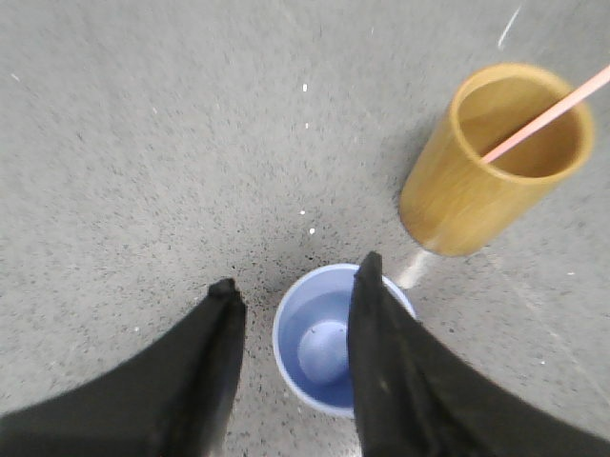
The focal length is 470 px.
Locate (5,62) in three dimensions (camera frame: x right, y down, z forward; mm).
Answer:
(-277, -134, 433)

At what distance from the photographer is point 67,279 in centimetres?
35.9

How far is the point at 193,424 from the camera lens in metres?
0.076

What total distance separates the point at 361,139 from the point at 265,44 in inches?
5.36

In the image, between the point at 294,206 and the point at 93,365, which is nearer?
the point at 93,365

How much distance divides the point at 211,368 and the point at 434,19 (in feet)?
1.522

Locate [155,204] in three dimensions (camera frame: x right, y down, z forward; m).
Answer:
(-0.123, -0.003, 0.385)

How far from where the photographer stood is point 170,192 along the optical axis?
0.389 m

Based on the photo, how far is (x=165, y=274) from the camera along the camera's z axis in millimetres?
363

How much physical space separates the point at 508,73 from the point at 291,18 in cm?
25.0

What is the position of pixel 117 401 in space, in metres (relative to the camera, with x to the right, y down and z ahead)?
(-0.026, 0.027, 0.066)

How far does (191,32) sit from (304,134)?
0.510 ft

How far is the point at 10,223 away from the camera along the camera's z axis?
375 millimetres

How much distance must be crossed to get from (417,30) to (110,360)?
0.399m

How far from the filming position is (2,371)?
0.332 m

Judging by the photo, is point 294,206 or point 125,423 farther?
point 294,206

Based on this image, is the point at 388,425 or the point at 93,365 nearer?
the point at 388,425

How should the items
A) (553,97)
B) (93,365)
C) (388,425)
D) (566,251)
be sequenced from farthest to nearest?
1. (566,251)
2. (93,365)
3. (553,97)
4. (388,425)

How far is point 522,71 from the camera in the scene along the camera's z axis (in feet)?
0.924

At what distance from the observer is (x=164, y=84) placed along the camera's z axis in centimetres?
43.0

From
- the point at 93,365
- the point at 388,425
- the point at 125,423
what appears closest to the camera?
the point at 125,423

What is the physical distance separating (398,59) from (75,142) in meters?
0.303

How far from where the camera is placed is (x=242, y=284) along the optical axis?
0.362 meters
